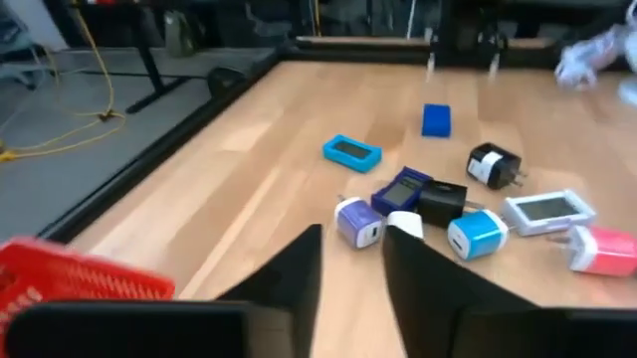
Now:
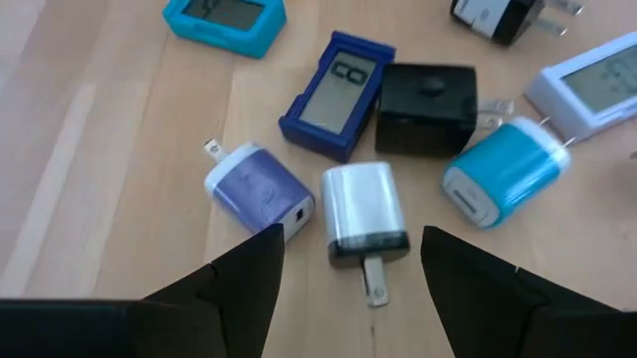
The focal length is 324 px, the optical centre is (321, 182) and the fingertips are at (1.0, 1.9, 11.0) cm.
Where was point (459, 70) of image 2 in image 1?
[459, 186]
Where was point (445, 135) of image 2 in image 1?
[449, 212]
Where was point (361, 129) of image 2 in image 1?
[410, 208]
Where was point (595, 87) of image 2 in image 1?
[533, 210]
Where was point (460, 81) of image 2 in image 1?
[459, 190]
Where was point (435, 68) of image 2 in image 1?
[448, 184]
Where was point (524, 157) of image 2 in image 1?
[484, 223]
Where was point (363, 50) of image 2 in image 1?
[417, 176]
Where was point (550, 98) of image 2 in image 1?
[509, 212]
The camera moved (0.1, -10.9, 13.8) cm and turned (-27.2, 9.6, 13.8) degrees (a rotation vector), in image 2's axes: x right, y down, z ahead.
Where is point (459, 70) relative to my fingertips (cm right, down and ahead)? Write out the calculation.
Same point in image 1: (459, 186)
Lens distortion: small
Corrected for the turn = (459, 186) rotated by (27.2, -9.6, -13.8) degrees = (389, -5)
Disparity in y = -5 − 70 = -75 px
Pixels from centre = -5 − 182 = -187 px
Depth = (focal length × move down − pixels from centre × move ahead) ÷ disparity = (324 × (-10.9) − (-187) × 13.8) ÷ (-75) = (-3531.6 − (-2580.6)) ÷ (-75) = -951 ÷ (-75) = 12.7 cm
Right of the camera = (x − centre x) × depth ÷ focal length = (459 − 321) × 12.7 ÷ 324 = 5.4 cm
Down from the camera = (y − centre y) × depth ÷ focal length = (70 − 182) × 12.7 ÷ 324 = -4.4 cm
Offset = (right, down, depth) − fingertips = (5.4, -4.4, 12.7) − (1.0, 1.9, 11.0) = (4.4, -6.3, 1.7) cm
Between the fingers? no
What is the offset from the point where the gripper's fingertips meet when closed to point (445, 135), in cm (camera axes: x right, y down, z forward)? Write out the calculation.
Same point in image 1: (449, 212)
Lens distortion: small
Corrected for the turn = (449, 212) rotated by (27.2, -9.6, -13.8) degrees = (382, 28)
Disparity in y = 28 − 135 = -107 px
Pixels from centre = 28 − 182 = -154 px
Depth = (focal length × move down − pixels from centre × move ahead) ÷ disparity = (324 × (-10.9) − (-154) × 13.8) ÷ (-107) = (-3531.6 − (-2125.2)) ÷ (-107) = -1406.4 ÷ (-107) = 13.1 cm
Right of the camera = (x − centre x) × depth ÷ focal length = (445 − 321) × 13.1 ÷ 324 = 5.0 cm
Down from the camera = (y − centre y) × depth ÷ focal length = (135 − 182) × 13.1 ÷ 324 = -1.9 cm
Offset = (right, down, depth) − fingertips = (5.0, -1.9, 13.1) − (1.0, 1.9, 11.0) = (4.0, -3.8, 2.1) cm
Between the fingers? no
